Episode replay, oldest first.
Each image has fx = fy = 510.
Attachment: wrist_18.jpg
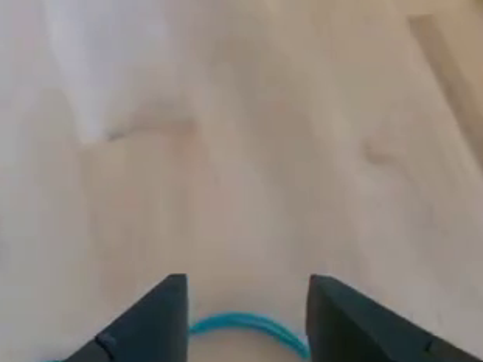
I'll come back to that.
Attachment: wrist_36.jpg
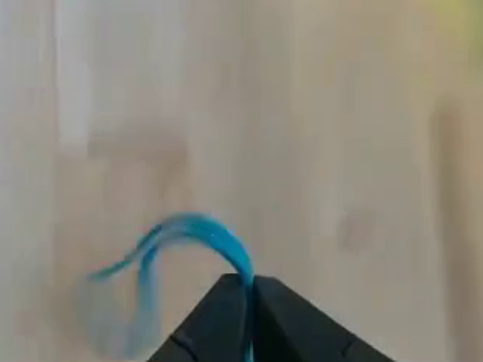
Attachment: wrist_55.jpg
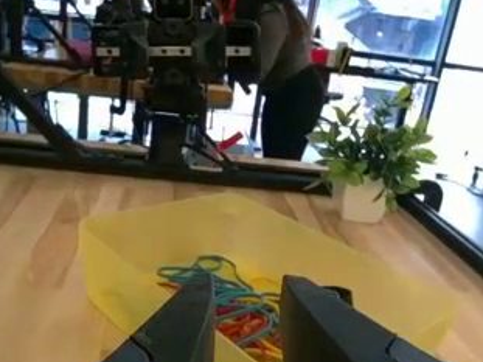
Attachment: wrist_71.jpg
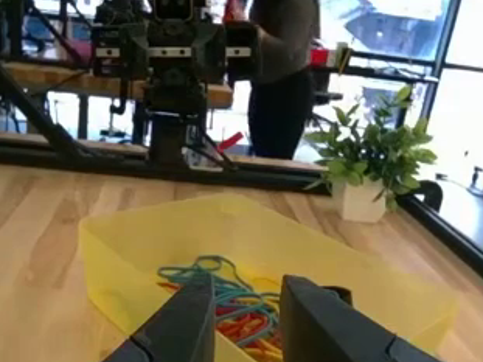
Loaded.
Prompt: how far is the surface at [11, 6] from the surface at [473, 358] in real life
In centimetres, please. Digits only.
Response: 223.4

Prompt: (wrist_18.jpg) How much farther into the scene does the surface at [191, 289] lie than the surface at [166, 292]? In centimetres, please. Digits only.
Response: 7.0

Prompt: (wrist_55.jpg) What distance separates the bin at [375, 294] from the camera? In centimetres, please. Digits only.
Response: 42.5

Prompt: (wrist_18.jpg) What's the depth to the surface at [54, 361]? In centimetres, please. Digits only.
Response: 15.2

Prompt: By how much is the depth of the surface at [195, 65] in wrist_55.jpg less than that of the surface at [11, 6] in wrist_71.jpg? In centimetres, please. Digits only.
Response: 157.1

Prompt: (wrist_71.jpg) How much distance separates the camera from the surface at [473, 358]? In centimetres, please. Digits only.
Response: 42.5

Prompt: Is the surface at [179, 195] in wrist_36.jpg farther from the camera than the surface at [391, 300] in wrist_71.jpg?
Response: No.

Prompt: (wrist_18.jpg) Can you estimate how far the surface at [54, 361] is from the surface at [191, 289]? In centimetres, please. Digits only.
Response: 4.8

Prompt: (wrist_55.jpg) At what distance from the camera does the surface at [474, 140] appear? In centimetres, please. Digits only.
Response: 465.4

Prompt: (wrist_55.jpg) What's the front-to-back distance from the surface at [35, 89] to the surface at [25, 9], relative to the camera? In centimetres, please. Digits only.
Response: 47.7

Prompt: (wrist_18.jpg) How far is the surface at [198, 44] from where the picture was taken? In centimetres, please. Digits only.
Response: 19.3

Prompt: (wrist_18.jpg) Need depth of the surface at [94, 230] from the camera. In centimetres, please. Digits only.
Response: 16.7

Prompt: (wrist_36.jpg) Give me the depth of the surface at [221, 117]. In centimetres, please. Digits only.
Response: 17.1

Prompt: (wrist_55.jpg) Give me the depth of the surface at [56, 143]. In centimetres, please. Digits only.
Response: 73.1

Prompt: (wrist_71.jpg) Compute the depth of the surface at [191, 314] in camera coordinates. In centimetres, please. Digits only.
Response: 8.2

